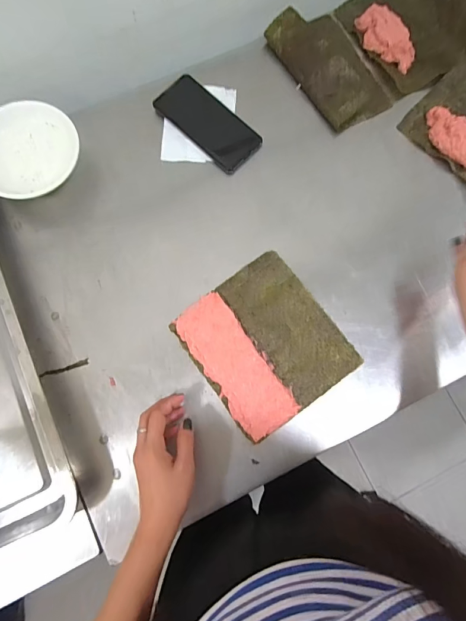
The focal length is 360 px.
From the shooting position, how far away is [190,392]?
0.478 metres

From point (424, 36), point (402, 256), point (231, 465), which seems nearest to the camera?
point (231, 465)

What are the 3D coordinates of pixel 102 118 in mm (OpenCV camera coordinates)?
(-202, -298, 564)

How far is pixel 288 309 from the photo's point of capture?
502 mm

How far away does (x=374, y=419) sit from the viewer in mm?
465

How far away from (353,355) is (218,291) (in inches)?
7.95

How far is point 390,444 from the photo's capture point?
1228mm

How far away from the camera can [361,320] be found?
0.504 meters

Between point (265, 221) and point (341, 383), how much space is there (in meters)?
0.251

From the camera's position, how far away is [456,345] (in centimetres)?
49.6

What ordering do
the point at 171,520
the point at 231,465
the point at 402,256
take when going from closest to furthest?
the point at 171,520 < the point at 231,465 < the point at 402,256

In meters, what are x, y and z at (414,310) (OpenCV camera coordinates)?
(0.257, 0.000, 0.515)

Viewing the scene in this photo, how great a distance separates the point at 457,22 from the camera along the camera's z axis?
0.564m

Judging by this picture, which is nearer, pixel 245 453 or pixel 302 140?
pixel 245 453

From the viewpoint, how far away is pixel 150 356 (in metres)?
0.488

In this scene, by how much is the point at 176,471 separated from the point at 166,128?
479mm

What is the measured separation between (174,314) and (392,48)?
1.764ft

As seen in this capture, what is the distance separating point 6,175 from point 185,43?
1.153 ft

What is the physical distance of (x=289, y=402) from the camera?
46.7 centimetres

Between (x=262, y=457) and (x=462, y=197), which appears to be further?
(x=462, y=197)

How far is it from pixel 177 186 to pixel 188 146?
6.6 cm

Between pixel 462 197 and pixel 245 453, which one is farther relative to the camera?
pixel 462 197

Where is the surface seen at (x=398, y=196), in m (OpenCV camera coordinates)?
(0.245, -0.170, 0.540)
